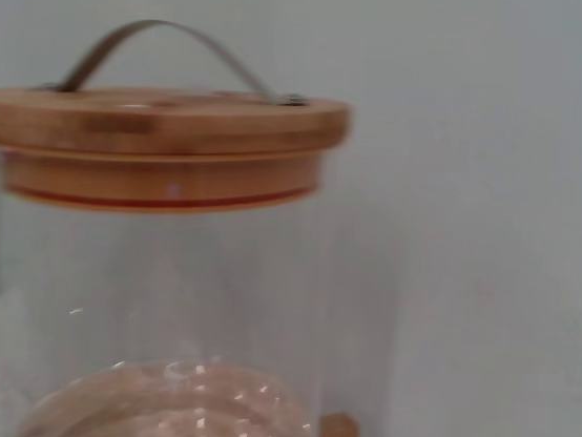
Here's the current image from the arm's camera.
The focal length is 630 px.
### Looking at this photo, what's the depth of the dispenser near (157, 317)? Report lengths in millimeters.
It's about 507 millimeters away.

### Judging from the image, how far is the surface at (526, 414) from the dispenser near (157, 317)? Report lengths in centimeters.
The distance is about 28.0 centimeters.

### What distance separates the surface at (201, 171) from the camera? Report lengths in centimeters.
The depth is 22.4 centimeters.

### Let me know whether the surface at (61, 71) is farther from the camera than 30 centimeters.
yes

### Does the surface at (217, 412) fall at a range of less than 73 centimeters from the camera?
yes

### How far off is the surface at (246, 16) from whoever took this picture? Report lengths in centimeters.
The camera is 45.0 centimeters from the surface at (246, 16).

